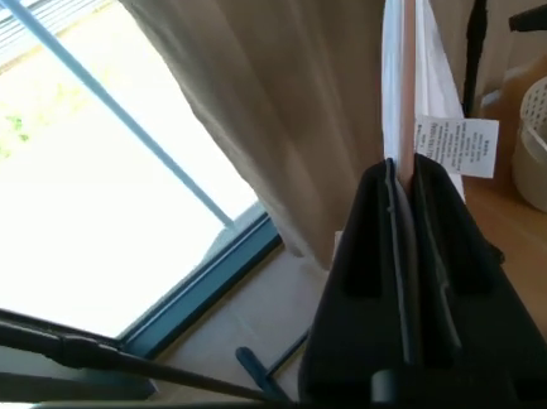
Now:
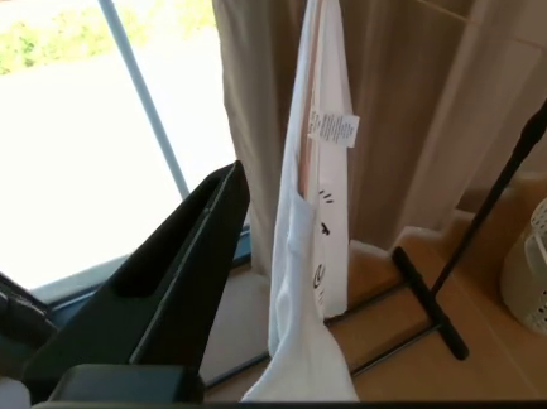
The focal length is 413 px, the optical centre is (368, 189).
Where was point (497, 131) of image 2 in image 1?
[459, 38]
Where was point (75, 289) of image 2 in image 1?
[140, 319]
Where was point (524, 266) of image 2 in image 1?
[529, 159]
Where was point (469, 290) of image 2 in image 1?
[487, 199]
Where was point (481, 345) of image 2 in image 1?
[514, 245]
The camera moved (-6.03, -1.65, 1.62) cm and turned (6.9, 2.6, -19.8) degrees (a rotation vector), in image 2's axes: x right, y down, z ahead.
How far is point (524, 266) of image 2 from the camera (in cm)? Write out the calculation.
Same point in image 1: (529, 159)
Lens distortion: small
Corrected for the turn = (529, 159) rotated by (-6.9, -2.6, 19.8) degrees = (501, 260)
Shift in x = 501 - 524 = -23 px
Pixels from centre = 501 - 368 = 133 px
Depth = (focal length * move right - pixels from centre * move ahead) / shift = (413 * (-6.03) - 133 * 1.62) / (-23) = (-2490.39 - 215.46) / (-23) = -2705.85 / (-23) = 117.6 cm
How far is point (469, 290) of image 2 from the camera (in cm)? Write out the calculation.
Same point in image 1: (487, 199)
Lens distortion: small
Corrected for the turn = (487, 199) rotated by (-6.9, -2.6, 19.8) degrees = (450, 285)
Shift in x = 450 - 469 = -19 px
Pixels from centre = 450 - 368 = 82 px
Depth = (focal length * move right - pixels from centre * move ahead) / shift = (413 * (-6.03) - 82 * 1.62) / (-19) = (-2490.39 - 132.84) / (-19) = -2623.23 / (-19) = 138.1 cm
